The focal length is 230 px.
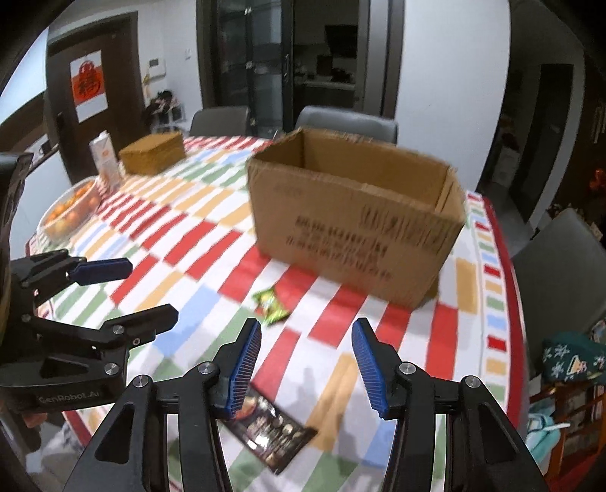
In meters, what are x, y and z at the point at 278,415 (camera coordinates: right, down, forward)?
(-0.027, 0.149, 0.189)

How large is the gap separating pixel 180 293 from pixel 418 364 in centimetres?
32.2

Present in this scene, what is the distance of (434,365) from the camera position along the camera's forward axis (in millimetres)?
225

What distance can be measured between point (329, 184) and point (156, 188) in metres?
0.547

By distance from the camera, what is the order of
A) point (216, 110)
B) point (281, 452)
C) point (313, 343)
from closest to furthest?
point (281, 452) < point (313, 343) < point (216, 110)

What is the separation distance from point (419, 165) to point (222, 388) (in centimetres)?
33.0

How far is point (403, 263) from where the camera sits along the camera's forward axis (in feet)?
0.747

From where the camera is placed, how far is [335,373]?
22.8 centimetres

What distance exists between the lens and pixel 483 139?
0.893 metres

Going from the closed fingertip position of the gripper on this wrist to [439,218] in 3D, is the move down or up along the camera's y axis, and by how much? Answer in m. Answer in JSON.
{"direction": "up", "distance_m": 0.073}

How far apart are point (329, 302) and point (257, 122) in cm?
184.9

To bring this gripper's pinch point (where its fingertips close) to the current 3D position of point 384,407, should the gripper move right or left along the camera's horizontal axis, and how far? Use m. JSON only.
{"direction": "right", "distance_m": 0.025}

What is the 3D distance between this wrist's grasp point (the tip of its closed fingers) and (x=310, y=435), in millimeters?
139

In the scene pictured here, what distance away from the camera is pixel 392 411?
0.207 ft

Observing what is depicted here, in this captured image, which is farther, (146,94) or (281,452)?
(146,94)

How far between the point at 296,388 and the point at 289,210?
0.623 ft

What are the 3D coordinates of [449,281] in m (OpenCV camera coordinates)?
(0.220, 0.032, 0.311)

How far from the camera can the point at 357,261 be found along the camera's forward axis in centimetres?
25.9

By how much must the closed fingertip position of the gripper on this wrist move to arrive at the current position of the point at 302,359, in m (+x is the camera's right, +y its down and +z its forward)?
(-0.006, 0.070, 0.110)

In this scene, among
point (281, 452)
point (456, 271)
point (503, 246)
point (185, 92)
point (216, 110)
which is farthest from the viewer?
point (185, 92)

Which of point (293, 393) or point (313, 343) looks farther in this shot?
point (313, 343)

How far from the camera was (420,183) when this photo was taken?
0.961ft

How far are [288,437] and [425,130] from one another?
4.718ft

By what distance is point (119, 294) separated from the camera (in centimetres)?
28.5

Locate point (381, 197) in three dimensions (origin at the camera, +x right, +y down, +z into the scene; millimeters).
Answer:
(65, -55, 189)

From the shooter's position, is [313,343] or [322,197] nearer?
[322,197]

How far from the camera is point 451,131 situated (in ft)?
3.188
